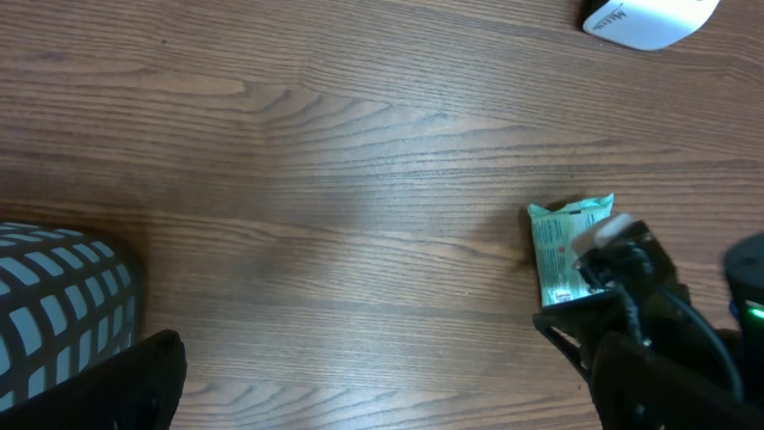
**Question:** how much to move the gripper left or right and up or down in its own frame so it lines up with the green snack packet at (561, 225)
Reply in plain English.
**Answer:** The in-plane displacement from the gripper axis to the green snack packet at (561, 225) amounts to 17.3 centimeters to the right and 10.2 centimeters down.

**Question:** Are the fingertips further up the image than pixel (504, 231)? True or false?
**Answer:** False.

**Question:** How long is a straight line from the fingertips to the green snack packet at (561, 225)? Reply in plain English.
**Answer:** The green snack packet at (561, 225) sits 33.2 centimeters from the gripper's fingertips.

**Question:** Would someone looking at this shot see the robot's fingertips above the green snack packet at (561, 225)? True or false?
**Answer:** False.

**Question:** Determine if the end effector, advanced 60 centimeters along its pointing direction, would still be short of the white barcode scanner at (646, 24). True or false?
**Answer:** False.

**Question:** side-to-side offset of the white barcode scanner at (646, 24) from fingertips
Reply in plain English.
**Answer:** The horizontal offset in the image from the tool tip to the white barcode scanner at (646, 24) is 23.2 centimeters to the right.

